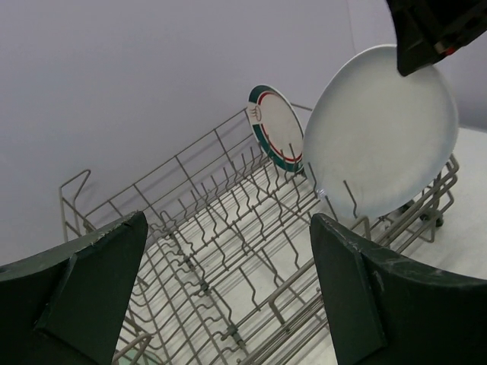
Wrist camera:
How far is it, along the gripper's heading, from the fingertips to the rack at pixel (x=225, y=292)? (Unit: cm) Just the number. 10.9
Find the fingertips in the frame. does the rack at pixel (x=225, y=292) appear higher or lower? lower
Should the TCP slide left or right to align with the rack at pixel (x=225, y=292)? left
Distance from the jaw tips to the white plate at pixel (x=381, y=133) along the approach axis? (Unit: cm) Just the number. 22.6
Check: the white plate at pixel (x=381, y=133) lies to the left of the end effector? no
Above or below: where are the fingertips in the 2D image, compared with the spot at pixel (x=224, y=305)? above
